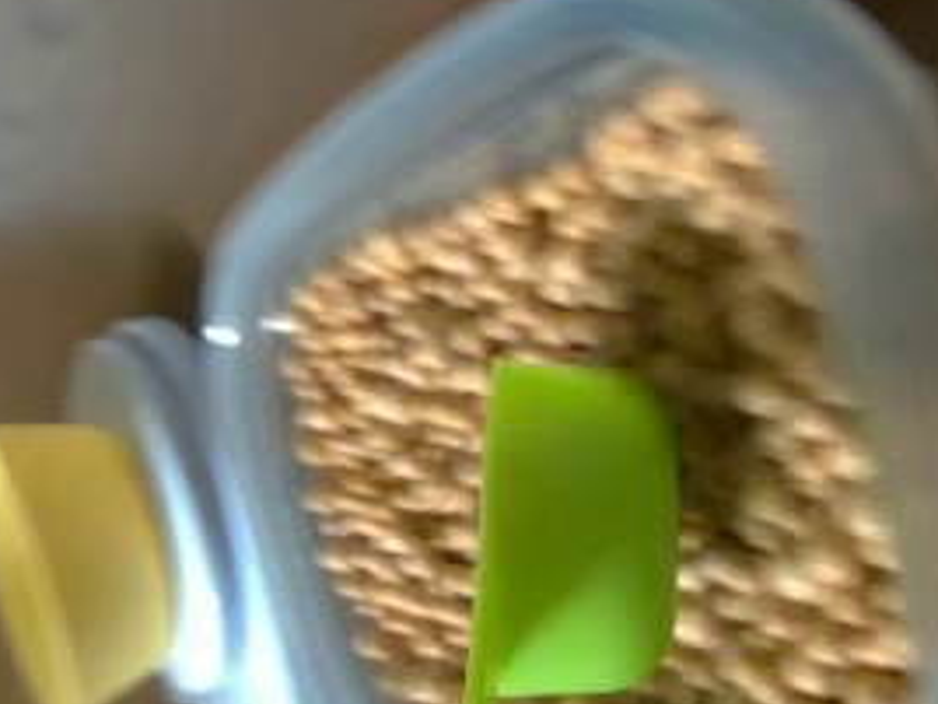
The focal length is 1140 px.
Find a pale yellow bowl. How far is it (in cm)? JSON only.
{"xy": [64, 534], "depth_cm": 38.2}
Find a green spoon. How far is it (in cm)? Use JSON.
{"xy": [579, 453], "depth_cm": 13.7}
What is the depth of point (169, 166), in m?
0.416
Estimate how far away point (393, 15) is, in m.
0.273
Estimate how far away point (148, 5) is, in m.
0.394
